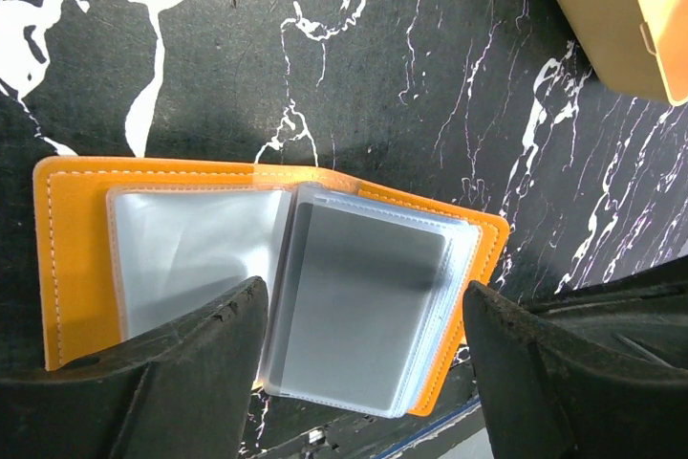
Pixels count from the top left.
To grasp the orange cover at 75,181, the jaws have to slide left.
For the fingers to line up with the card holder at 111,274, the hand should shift 7 centimetres left.
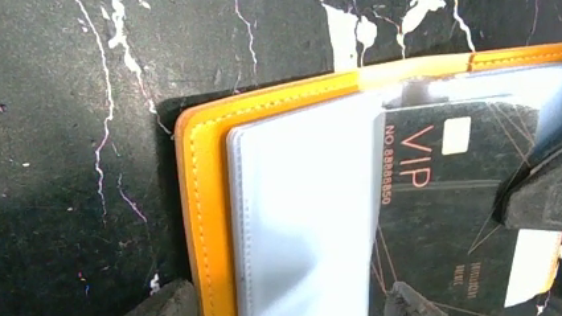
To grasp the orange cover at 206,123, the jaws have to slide left.
